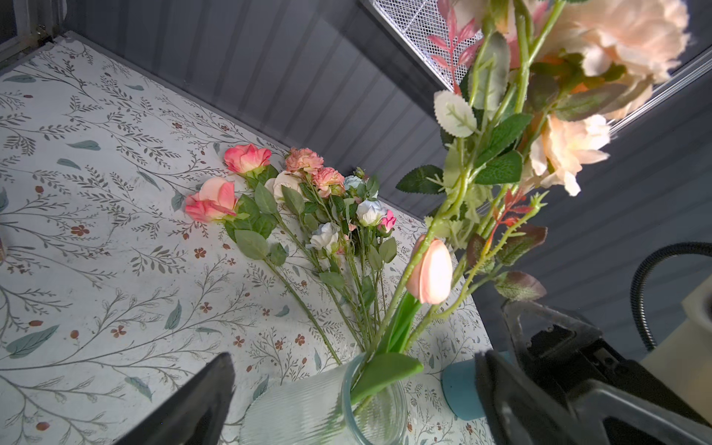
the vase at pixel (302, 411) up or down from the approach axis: down
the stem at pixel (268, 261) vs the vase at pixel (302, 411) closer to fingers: the vase
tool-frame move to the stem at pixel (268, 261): left 14.6 cm, down 16.0 cm, forward 29.5 cm
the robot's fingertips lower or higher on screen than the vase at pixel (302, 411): higher
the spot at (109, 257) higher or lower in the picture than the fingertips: higher
